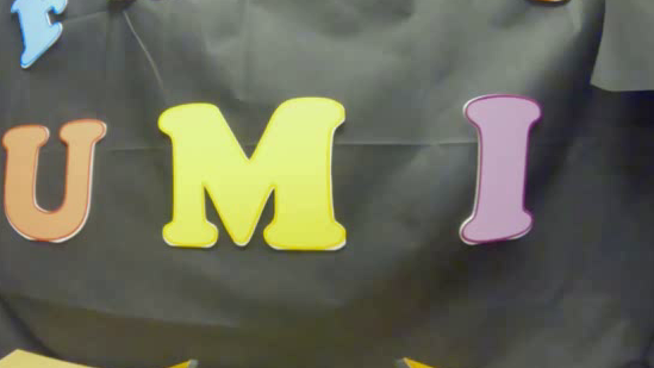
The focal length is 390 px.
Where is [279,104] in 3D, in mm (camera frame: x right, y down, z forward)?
(-59, -120, 502)

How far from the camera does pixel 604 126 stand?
48.5cm

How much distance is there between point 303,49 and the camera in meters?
0.502

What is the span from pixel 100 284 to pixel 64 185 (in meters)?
0.187

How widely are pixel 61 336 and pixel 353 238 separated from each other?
21.53 inches

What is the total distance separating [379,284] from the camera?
506 mm

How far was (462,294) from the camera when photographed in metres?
0.518

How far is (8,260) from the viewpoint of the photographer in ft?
1.709

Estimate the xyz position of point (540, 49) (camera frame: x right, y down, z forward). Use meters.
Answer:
(0.315, -0.233, 0.487)

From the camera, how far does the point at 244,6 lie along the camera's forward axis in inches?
19.81

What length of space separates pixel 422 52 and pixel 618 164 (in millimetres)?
357

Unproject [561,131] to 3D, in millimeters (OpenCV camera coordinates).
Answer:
(337, -96, 488)

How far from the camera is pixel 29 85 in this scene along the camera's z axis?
0.515 m

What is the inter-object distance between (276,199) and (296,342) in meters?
0.235

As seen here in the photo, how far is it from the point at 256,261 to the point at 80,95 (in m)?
0.402

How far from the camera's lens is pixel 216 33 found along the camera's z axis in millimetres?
506

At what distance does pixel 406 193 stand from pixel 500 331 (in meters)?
0.288

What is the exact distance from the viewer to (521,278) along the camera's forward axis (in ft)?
1.668
